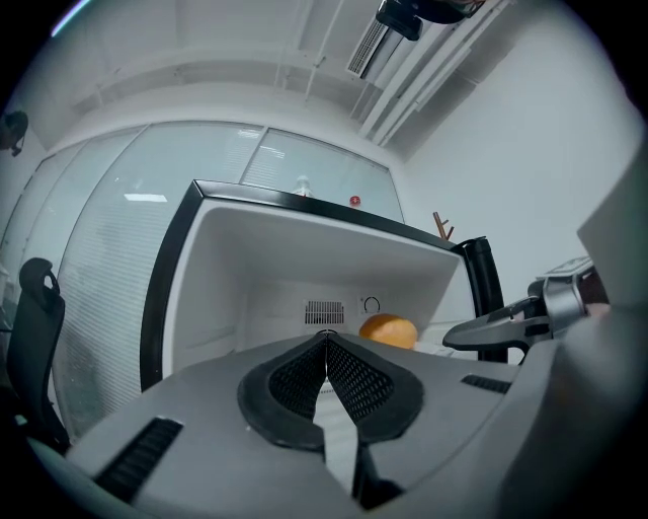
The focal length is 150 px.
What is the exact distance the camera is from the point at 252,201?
0.12 metres

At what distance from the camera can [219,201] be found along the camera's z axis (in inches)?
4.34

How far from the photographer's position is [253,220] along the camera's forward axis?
0.13 m

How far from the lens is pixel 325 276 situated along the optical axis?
271mm

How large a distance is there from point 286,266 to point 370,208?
84.1 centimetres

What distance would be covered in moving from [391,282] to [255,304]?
10.97 inches

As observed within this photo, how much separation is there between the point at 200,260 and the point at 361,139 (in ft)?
5.46

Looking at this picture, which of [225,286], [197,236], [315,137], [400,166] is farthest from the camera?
[400,166]

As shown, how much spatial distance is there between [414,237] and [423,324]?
0.635ft

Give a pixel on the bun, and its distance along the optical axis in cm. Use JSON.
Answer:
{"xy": [389, 330], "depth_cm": 19.6}

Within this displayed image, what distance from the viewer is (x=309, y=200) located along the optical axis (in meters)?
0.14

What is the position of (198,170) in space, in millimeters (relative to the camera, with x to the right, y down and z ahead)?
(-679, -475, 614)

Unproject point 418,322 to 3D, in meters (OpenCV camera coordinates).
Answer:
(0.189, 0.130, 0.269)

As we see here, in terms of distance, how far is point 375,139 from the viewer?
1.24 m

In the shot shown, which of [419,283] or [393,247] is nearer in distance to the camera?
[393,247]

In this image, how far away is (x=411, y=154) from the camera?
1.25 metres

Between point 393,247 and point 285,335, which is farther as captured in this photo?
point 285,335

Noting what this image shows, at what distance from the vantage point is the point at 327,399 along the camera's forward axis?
243 millimetres
